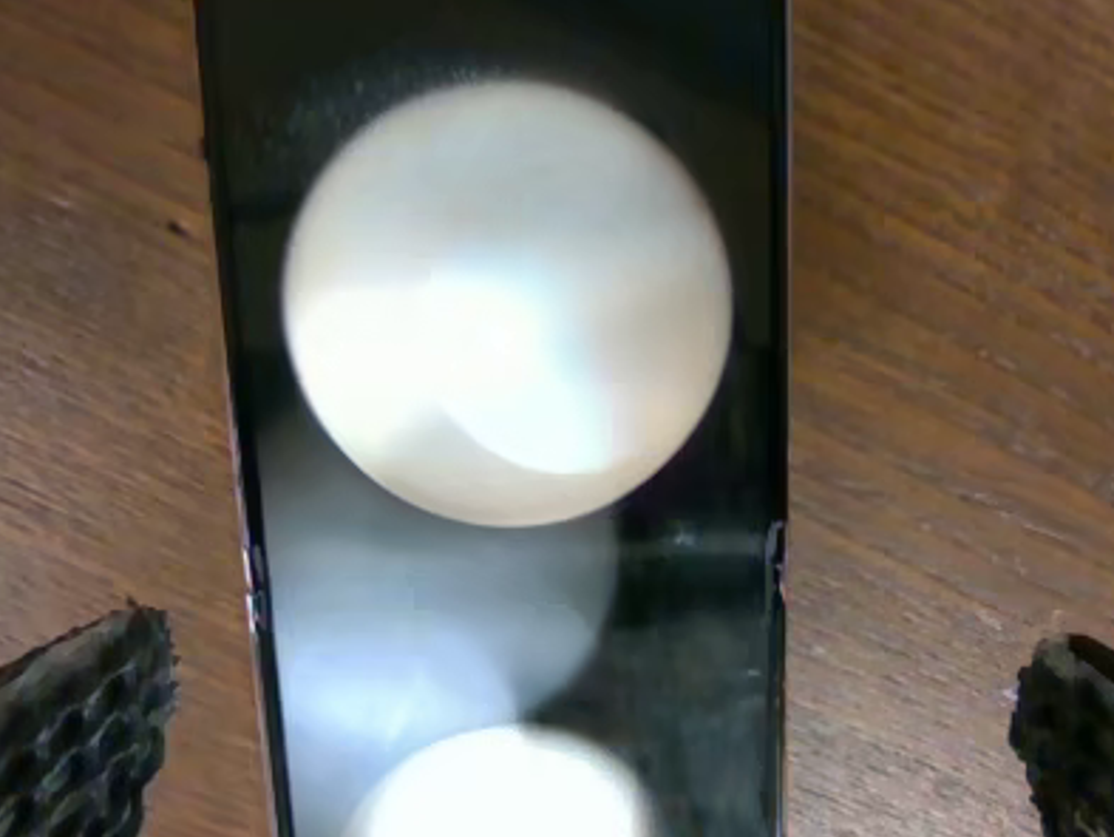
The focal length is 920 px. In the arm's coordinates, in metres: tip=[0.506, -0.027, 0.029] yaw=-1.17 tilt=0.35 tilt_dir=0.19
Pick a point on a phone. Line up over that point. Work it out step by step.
Phone: pixel (494, 78)
Spot straight below the gripper: (590, 582)
Offset right in the picture: about -0.012 m
Offset up in the picture: about 0.064 m
Picture right, in the arm's axes = (cos(yaw), sin(yaw)) = (cos(-1.17), sin(-1.17)) = (0.390, -0.921)
Picture up, in the arm's axes = (-sin(yaw), cos(yaw)) = (0.921, 0.390)
Move = offset right * picture right + offset up * picture up = -0.012 * (0.390, -0.921) + 0.064 * (0.921, 0.390) = (0.054, 0.036) m
New position = tip + move = (0.506, -0.027) + (0.054, 0.036) = (0.560, 0.009) m
Distance to move = sqrt(0.054^2 + 0.036^2) = 0.065 m
Lined up to begin with (within 0.02 m)? 0.065 >= 0.02, so no
